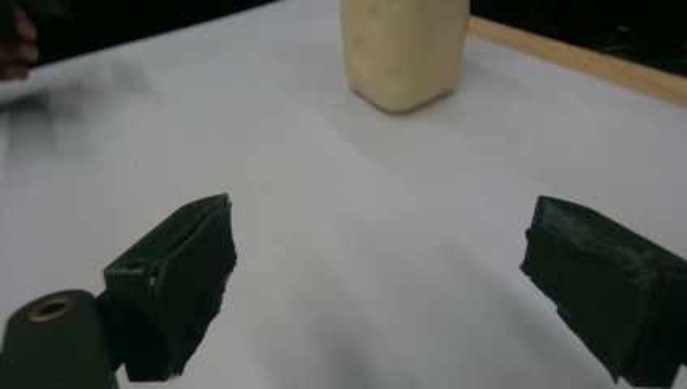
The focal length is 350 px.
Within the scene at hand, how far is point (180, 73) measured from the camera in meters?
0.40

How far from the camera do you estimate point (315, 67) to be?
1.258 feet

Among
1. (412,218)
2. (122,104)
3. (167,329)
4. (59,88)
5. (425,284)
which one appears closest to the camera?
(167,329)

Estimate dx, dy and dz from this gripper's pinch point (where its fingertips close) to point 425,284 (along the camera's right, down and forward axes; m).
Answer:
(0.035, 0.042, 0.076)

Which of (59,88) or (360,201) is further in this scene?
(59,88)

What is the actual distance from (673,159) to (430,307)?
0.686ft

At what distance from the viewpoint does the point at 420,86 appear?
0.937 ft

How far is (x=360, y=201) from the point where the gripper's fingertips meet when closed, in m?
0.12

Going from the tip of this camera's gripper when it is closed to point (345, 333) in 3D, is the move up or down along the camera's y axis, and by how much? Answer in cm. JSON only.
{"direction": "down", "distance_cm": 6.2}

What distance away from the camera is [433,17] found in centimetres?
25.1

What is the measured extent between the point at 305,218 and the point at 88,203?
0.16m

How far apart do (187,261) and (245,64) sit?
1.252 ft

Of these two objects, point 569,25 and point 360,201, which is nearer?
point 360,201

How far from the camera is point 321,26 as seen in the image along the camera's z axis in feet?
1.54

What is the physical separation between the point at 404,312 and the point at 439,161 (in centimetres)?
12.3

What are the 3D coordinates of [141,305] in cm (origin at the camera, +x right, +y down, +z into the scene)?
(-3.5, 1.9, 6.0)

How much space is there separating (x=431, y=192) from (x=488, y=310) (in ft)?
0.28

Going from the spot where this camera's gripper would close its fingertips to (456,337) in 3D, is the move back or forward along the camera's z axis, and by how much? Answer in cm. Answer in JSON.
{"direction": "forward", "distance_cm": 5.4}

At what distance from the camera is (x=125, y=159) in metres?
0.29

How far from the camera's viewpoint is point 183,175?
0.27 metres

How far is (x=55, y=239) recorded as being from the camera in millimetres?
233

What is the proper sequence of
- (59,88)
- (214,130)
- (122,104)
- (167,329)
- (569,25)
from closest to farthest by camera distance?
(167,329), (214,130), (122,104), (59,88), (569,25)

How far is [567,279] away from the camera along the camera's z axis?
3.07 inches

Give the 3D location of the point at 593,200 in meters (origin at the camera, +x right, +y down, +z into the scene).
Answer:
(0.158, 0.004, 0.220)

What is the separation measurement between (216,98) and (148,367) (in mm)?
329

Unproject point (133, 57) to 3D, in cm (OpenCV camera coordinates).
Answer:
(-26.7, -17.4, 44.6)

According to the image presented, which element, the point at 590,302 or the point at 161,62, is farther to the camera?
the point at 161,62
